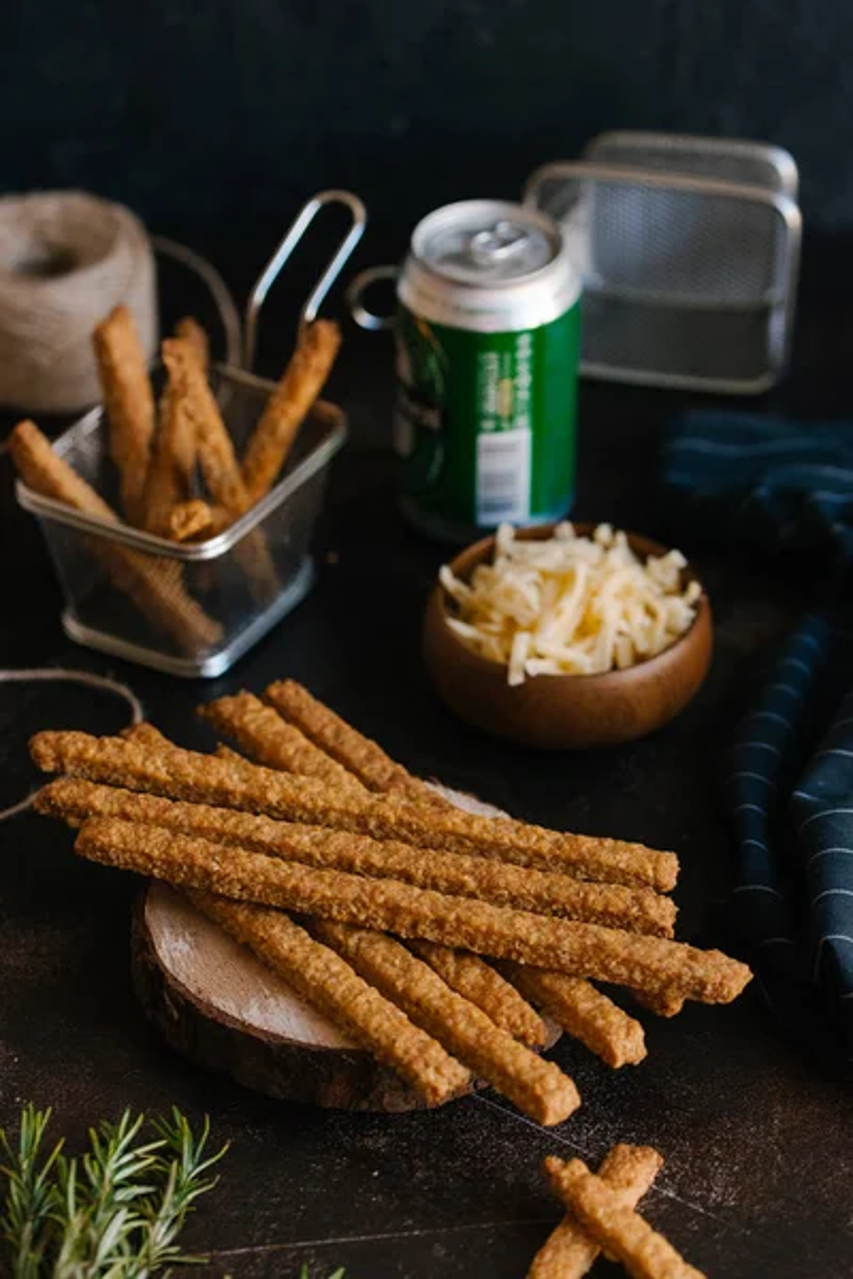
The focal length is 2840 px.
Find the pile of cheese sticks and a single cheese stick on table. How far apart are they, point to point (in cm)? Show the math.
Pile of cheese sticks: at (391, 892), depth ≈ 80.9 cm
Single cheese stick on table: at (414, 913), depth ≈ 80.5 cm
Difference in the image plane ≈ 0.9 cm
Depth difference = 80.9 − 80.5 = 0.4 cm
Distance = √(difference in the image plane² + depth difference²) = √(0.9² + 0.4²) = 1.0 cm
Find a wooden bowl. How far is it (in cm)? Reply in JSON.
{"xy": [564, 693], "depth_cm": 89.2}
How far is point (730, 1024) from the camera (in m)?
0.83
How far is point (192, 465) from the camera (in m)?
0.94
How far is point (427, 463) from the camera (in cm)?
99.6
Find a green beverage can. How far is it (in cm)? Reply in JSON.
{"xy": [485, 371], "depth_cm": 96.2}
